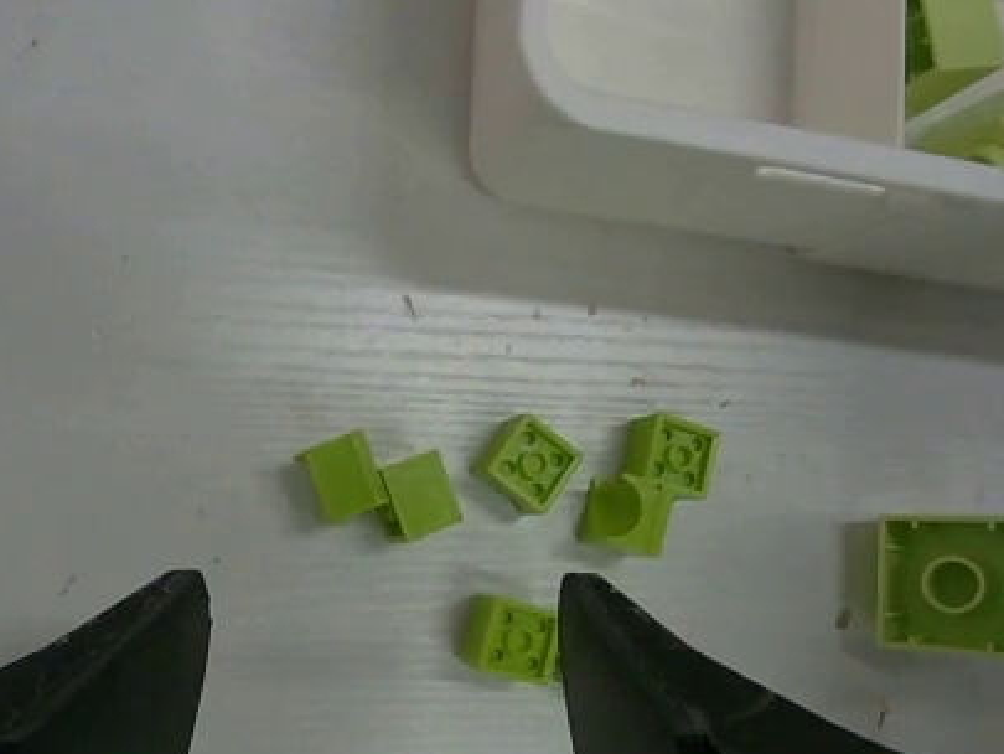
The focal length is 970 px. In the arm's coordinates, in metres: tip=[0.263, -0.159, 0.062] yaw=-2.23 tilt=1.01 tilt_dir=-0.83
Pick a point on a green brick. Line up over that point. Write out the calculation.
Green brick: pixel (509, 641)
Where the gripper would land: (337, 590)
Error right in the picture ≈ 0.034 m
Error up in the picture ≈ -0.010 m
Picture right, in the arm's axes = (cos(yaw), sin(yaw)) = (cos(-2.23), sin(-2.23)) = (-0.612, -0.790)
Picture up, in the arm's axes = (-sin(yaw), cos(yaw)) = (0.790, -0.612)
Move = error right × picture right + error up × picture up = 0.034 × (-0.612, -0.790) + (-0.010) × (0.790, -0.612) = (-0.029, -0.021) m
Target = tip + move = (0.263, -0.159) + (-0.029, -0.021) = (0.234, -0.180) m
Distance to move = √((-0.029)² + (-0.021)²) = 0.036 m
Already lined up (within 0.02 m)? 0.036 ≥ 0.02, so no
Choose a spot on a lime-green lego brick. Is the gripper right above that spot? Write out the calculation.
Lime-green lego brick: pixel (955, 591)
Where the gripper would land: (337, 590)
Error right in the picture ≈ 0.140 m
Error up in the picture ≈ -0.001 m
Picture right, in the arm's axes = (cos(yaw), sin(yaw)) = (cos(-2.23), sin(-2.23)) = (-0.612, -0.790)
Picture up, in the arm's axes = (-sin(yaw), cos(yaw)) = (0.790, -0.612)
Move = error right × picture right + error up × picture up = 0.140 × (-0.612, -0.790) + (-0.001) × (0.790, -0.612) = (-0.086, -0.110) m
Target = tip + move = (0.263, -0.159) + (-0.086, -0.110) = (0.177, -0.269) m
Distance to move = √((-0.086)² + (-0.110)²) = 0.140 m
Lined up (within 0.02 m)? 0.140 ≥ 0.02, so no
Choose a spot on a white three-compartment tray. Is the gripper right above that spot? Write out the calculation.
White three-compartment tray: pixel (690, 63)
Where the gripper would land: (337, 590)
Error right in the picture ≈ 0.082 m
Error up in the picture ≈ 0.124 m
Picture right, in the arm's axes = (cos(yaw), sin(yaw)) = (cos(-2.23), sin(-2.23)) = (-0.612, -0.790)
Picture up, in the arm's axes = (-sin(yaw), cos(yaw)) = (0.790, -0.612)
Move = error right × picture right + error up × picture up = 0.082 × (-0.612, -0.790) + 0.124 × (0.790, -0.612) = (0.048, -0.141) m
Target = tip + move = (0.263, -0.159) + (0.048, -0.141) = (0.311, -0.300) m
Distance to move = √(0.048² + (-0.141)²) = 0.149 m
Lined up (within 0.02 m)? 0.149 ≥ 0.02, so no
